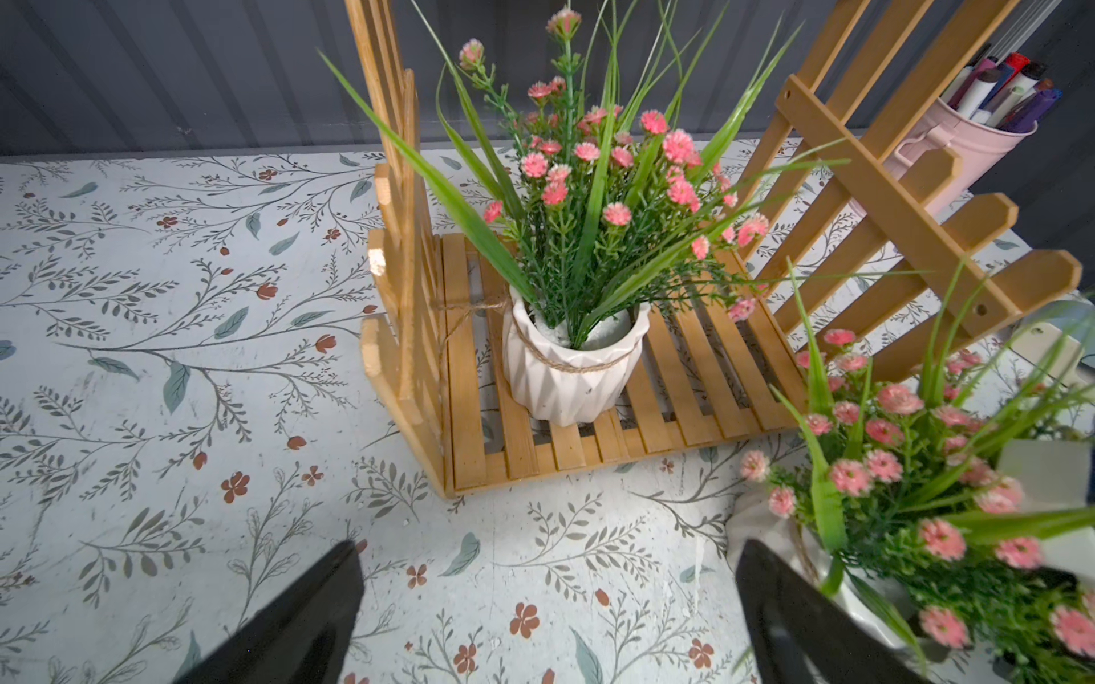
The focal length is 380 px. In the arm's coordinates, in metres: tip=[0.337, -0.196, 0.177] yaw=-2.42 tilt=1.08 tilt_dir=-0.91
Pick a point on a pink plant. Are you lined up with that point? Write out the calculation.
Pink plant: at (944, 542)
Going straight down, the gripper lands at: (516, 596)
Error right in the picture ≈ 0.145 m
Error up in the picture ≈ 0.010 m
Picture right, in the arm's axes = (cos(yaw), sin(yaw)) = (cos(-2.42), sin(-2.42)) = (-0.751, -0.661)
Picture up, in the arm's axes = (-sin(yaw), cos(yaw)) = (0.661, -0.751)
Move = error right * picture right + error up * picture up = 0.145 * (-0.751, -0.661) + 0.010 * (0.661, -0.751) = (-0.102, -0.103) m
New position = tip + move = (0.337, -0.196) + (-0.102, -0.103) = (0.235, -0.299) m
Length of the move = sqrt((-0.102)^2 + (-0.103)^2) = 0.145 m
Lined up (within 0.02 m)? 0.145 >= 0.02, so no
